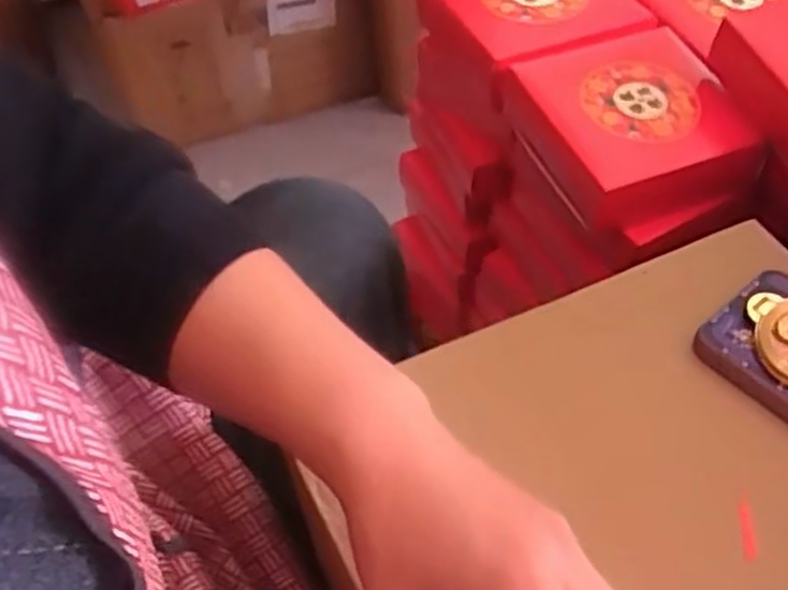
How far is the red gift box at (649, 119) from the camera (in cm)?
54.7
